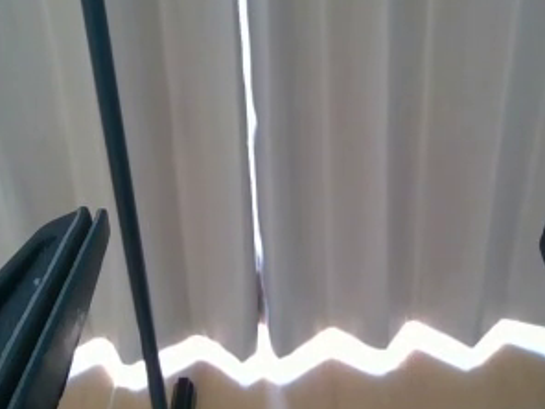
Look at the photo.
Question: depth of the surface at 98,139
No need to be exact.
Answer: Approximately 92 cm

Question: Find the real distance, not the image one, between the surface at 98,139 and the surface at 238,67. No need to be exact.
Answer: Approximately 24 cm

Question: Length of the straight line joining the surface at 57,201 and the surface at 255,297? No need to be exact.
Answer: Approximately 37 cm

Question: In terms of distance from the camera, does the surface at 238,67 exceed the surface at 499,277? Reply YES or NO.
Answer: NO

